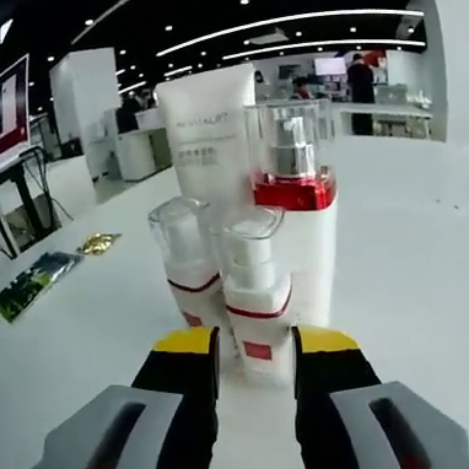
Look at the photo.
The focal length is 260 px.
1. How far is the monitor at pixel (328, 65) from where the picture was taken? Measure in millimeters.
The camera is 4329 mm from the monitor at pixel (328, 65).
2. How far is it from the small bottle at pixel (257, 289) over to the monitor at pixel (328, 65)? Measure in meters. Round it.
5.33 m or so.
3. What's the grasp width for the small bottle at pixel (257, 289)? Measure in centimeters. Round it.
Just about 3 cm.
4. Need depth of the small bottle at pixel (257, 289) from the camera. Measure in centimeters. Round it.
It's roughly 11 cm from the lens.
